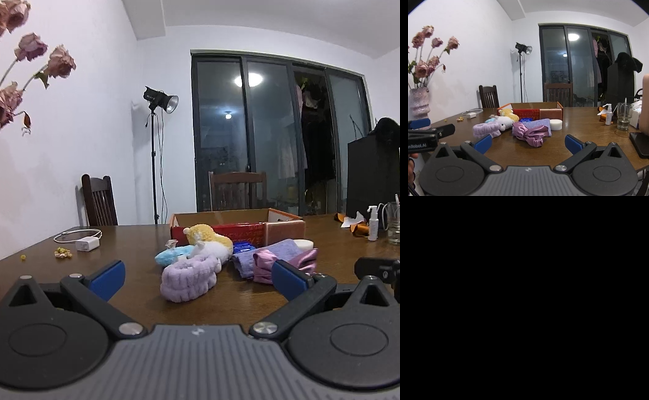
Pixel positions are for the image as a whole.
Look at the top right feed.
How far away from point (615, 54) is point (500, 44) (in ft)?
8.093

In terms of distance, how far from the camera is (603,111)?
0.626 meters

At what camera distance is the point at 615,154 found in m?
0.063

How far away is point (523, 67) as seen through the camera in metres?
2.133

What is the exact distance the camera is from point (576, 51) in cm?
201.0

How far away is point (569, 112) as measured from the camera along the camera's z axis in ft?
2.360

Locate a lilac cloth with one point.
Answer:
(537, 123)

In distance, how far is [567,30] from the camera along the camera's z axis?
6.266ft

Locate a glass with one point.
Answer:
(624, 116)

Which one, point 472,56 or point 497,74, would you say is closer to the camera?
point 472,56

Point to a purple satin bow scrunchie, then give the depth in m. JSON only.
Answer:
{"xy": [528, 132], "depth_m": 0.323}

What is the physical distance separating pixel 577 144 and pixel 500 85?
68.08 inches

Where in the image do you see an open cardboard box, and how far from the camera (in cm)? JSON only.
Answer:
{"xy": [536, 105], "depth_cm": 74.2}

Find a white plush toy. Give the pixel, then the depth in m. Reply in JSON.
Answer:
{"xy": [503, 121], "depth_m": 0.424}

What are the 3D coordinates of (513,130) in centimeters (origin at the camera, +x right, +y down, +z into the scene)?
(-5.3, 7.5, 38.0)

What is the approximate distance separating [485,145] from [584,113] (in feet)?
2.250

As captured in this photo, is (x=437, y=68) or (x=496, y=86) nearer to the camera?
(x=437, y=68)

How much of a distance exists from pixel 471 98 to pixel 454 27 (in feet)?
2.400

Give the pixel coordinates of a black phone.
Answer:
[639, 143]

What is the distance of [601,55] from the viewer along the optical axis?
2.402 metres

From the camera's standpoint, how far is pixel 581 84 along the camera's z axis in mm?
2149

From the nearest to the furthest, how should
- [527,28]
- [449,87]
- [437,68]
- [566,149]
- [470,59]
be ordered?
[566,149], [437,68], [449,87], [470,59], [527,28]

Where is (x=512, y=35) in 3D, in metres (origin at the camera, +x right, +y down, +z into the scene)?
(-0.361, -1.615, 2.064)
